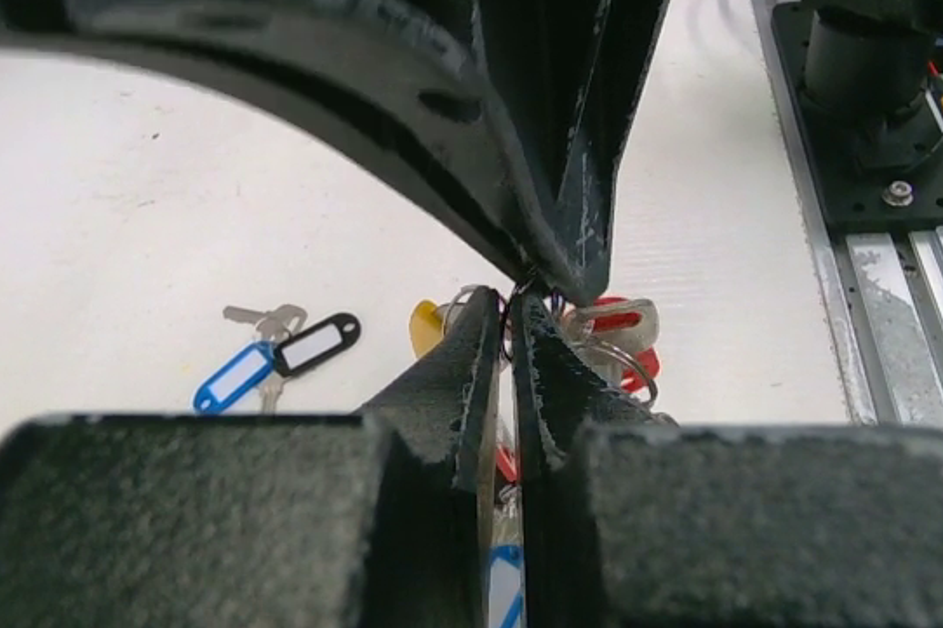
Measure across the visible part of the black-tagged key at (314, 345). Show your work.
Real size: about 4.7 cm
Opposite edges: (274, 368), (357, 322)
Apparent size = sqrt((357 - 274)^2 + (368 - 322)^2) = 95 px
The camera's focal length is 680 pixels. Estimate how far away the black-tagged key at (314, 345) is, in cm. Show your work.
Distance from the camera = focal length * real size / apparent size = 680 * 4.7 / 95 = 33.6 cm
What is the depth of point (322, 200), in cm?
43.3
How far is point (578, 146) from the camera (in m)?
0.133
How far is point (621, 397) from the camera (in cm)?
8.7
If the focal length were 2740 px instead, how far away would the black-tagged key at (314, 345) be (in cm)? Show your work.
Distance from the camera = focal length * real size / apparent size = 2740 * 4.7 / 95 = 135.6 cm
